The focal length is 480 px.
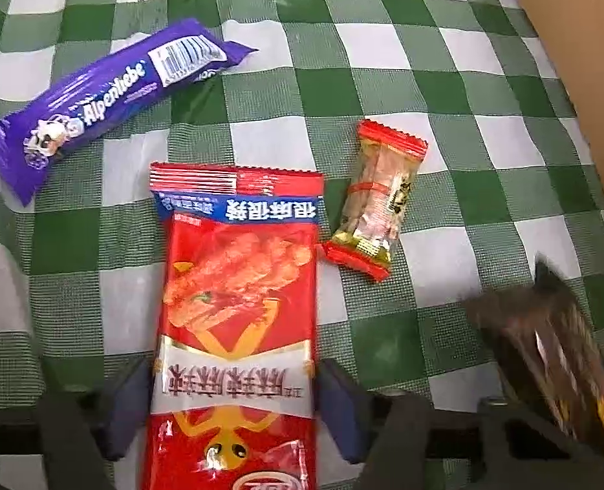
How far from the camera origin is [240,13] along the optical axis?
0.219 meters

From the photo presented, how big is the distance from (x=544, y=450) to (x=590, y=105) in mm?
229

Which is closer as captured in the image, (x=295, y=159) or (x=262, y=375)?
(x=262, y=375)

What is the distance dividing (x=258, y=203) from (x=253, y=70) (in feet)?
0.242

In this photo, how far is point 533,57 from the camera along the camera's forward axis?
253 millimetres

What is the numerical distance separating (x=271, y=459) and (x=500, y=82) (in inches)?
8.71

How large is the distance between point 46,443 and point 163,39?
164 mm

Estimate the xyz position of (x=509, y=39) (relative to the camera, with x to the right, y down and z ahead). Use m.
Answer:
(0.130, -0.124, 0.255)

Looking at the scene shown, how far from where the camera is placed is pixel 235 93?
0.673 ft

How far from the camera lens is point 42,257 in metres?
0.165

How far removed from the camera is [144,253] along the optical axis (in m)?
0.174

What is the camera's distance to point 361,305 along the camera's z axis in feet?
0.598

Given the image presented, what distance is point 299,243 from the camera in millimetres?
173

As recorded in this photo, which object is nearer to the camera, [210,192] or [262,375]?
[262,375]

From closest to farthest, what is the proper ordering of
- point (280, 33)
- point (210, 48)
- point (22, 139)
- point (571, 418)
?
point (571, 418) → point (22, 139) → point (210, 48) → point (280, 33)

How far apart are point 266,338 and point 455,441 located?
0.260 feet

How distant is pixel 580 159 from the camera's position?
233 millimetres

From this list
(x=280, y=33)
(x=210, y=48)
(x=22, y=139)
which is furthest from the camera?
(x=280, y=33)

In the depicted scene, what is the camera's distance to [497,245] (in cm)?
20.4

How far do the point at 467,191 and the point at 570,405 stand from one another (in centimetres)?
10.9

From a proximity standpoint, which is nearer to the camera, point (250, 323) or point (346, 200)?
point (250, 323)

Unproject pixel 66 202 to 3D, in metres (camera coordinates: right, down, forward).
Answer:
(-0.093, -0.018, 0.175)

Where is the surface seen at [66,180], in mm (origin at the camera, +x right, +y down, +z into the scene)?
(-95, -27, 178)
